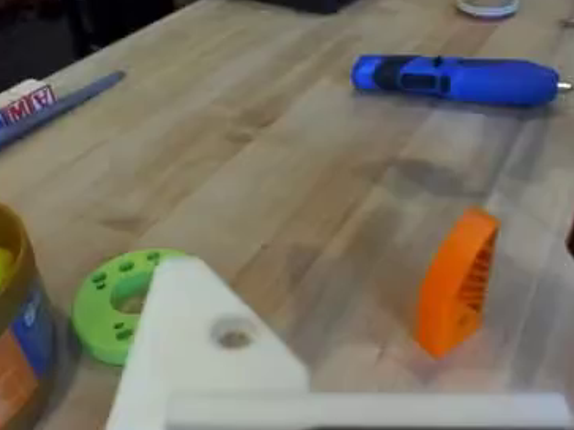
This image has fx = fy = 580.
To pick up the blue screwdriver, how wide is it across in inches? Return JSON.

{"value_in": 1.7}

how long is the blue screwdriver
Report lengths in inches. Return JSON.

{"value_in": 9.0}

Please report the distance between the lens and the bare cream-white holder. Report lengths in inches. Return JSON.

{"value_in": 6.1}

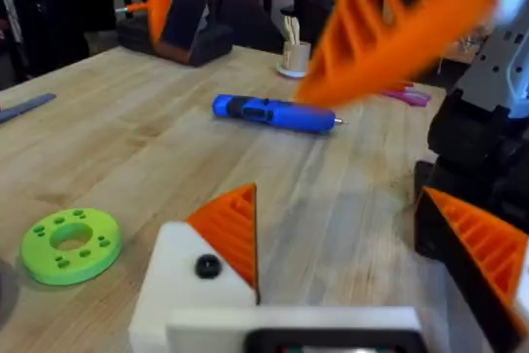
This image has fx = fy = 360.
Please report the distance between the lens and the blue screwdriver. Report lengths in inches. Return JSON.

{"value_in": 22.9}

